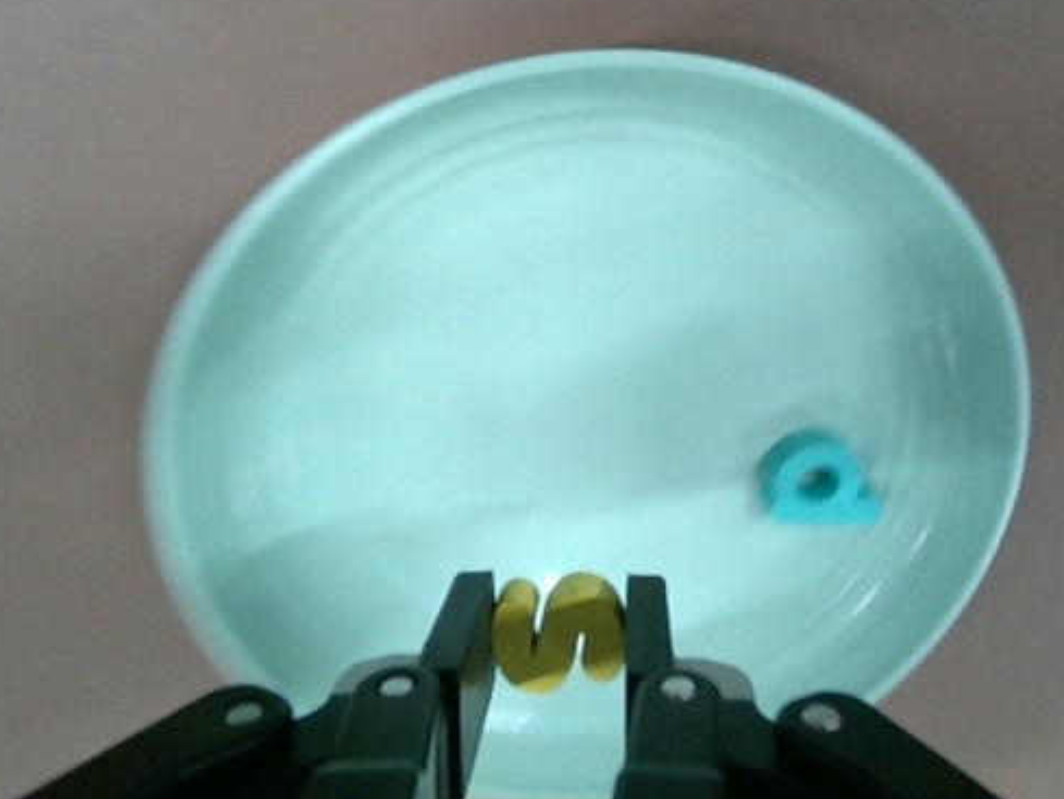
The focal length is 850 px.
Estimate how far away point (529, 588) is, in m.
0.150
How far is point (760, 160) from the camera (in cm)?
18.3
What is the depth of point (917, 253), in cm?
18.9
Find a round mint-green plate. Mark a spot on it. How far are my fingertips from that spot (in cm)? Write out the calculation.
Where the fingertips would meet: at (563, 625), depth ≈ 16.4 cm
Round mint-green plate: at (351, 340), depth ≈ 19.3 cm
Ahead = object depth - fingertip depth = 19.3 - 16.4 = 2.9 cm
Right of the fingertips ≈ -5.1 cm
Down from the fingertips ≈ -5.5 cm
Straight-line distance = sqrt(ahead^2 + right^2 + down^2) = sqrt(2.9^2 + (-5.1)^2 + (-5.5)^2) = 8.0 cm
